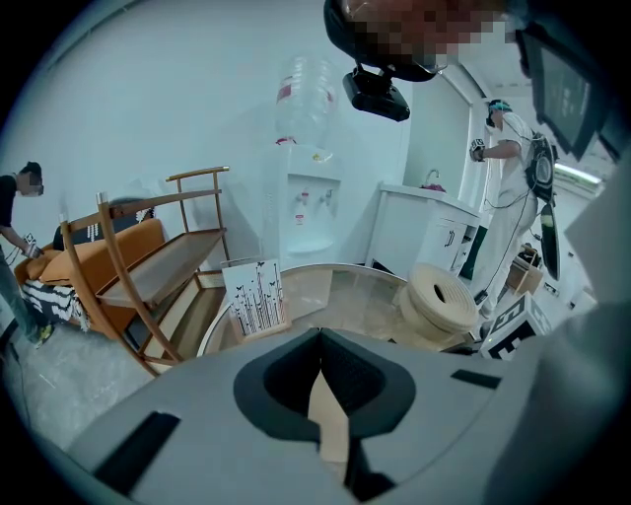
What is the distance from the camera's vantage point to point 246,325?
0.227 m

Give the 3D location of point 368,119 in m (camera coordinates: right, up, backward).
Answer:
(0.367, 0.937, -0.815)

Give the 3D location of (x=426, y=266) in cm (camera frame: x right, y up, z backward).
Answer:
(28.6, -3.8, -33.6)

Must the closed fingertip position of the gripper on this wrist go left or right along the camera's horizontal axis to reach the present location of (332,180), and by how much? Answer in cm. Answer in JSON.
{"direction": "right", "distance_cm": 6.0}

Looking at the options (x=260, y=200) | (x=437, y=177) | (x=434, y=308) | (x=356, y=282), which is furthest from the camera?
(x=437, y=177)

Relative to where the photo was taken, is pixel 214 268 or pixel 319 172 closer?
pixel 319 172

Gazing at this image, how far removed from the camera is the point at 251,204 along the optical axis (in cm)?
89.0

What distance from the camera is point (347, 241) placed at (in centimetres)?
119.4

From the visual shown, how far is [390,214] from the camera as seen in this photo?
1014 millimetres

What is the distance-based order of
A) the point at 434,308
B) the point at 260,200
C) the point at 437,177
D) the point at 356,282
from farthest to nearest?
the point at 437,177 → the point at 260,200 → the point at 356,282 → the point at 434,308

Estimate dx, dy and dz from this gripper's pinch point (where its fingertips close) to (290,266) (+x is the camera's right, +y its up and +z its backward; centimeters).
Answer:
(-11.8, -0.9, -51.6)

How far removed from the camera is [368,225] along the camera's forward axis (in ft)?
3.877

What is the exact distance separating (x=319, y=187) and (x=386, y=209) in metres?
0.709

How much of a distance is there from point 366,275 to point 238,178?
896 mm

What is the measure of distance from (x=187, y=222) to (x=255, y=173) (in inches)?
22.29

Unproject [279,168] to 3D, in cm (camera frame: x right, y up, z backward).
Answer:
(-12.6, 28.9, -46.4)

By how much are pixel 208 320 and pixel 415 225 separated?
1356mm

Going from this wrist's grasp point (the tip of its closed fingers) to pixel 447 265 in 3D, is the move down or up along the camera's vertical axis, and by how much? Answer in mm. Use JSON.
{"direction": "down", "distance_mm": 60}

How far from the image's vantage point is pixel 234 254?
997mm

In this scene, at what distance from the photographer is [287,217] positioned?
56.1 centimetres

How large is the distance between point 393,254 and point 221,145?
1354 millimetres

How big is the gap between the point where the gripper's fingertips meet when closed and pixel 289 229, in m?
0.510

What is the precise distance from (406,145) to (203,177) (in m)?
1.525

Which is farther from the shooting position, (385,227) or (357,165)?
(385,227)

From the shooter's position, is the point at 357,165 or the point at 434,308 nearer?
the point at 434,308

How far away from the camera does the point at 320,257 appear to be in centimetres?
69.9

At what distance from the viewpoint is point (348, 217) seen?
110.5 centimetres
